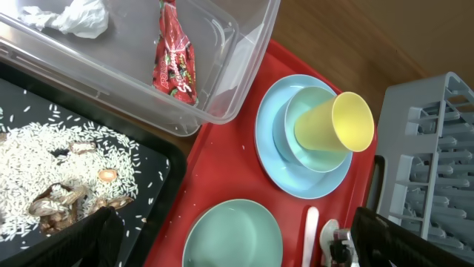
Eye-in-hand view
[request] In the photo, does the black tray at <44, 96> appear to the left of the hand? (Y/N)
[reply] Y
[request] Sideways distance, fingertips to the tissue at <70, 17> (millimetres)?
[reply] Just about 166 mm left.
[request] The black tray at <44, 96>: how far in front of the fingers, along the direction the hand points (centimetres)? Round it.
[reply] About 16 cm, forward only.
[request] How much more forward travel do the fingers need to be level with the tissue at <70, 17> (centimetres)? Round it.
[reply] That'd be 19 cm.
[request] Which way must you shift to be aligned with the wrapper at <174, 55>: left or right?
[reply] The wrapper at <174, 55>? left.
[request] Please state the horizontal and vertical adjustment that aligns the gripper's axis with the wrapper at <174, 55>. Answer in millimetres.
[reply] It's 77 mm left and 29 mm up in the gripper's frame.
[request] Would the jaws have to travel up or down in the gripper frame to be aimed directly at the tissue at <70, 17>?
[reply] For pointing at the tissue at <70, 17>, the required vertical shift in the gripper frame is up.
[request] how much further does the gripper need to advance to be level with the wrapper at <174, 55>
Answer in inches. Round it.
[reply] Around 9 in to go.
